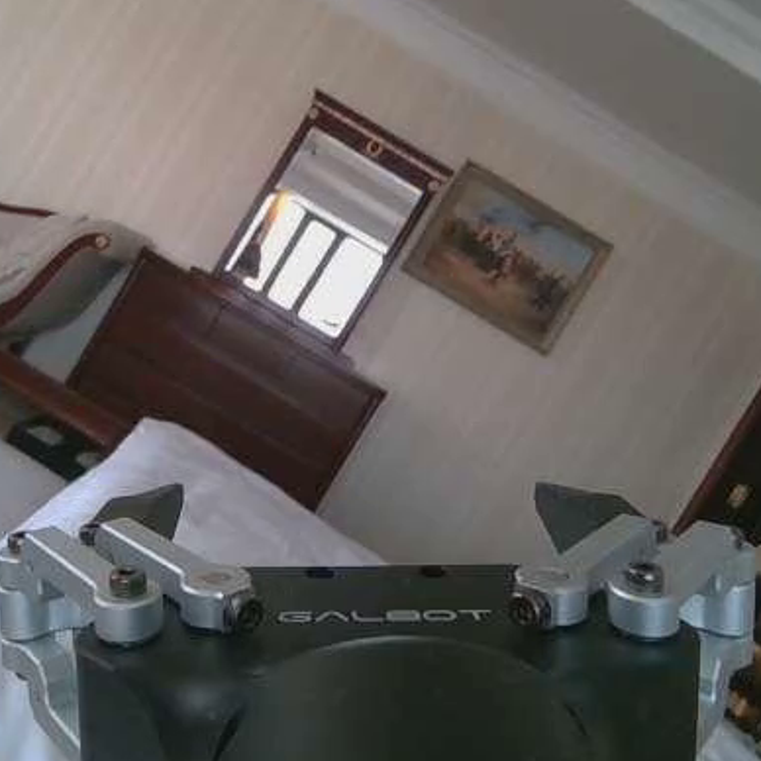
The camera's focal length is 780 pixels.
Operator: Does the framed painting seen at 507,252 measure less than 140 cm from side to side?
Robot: Yes
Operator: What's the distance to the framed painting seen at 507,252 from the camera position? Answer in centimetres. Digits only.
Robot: 365.2
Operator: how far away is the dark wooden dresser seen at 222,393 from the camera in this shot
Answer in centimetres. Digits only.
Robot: 319.3
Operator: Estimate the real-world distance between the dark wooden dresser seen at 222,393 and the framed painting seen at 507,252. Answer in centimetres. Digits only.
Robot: 149.9
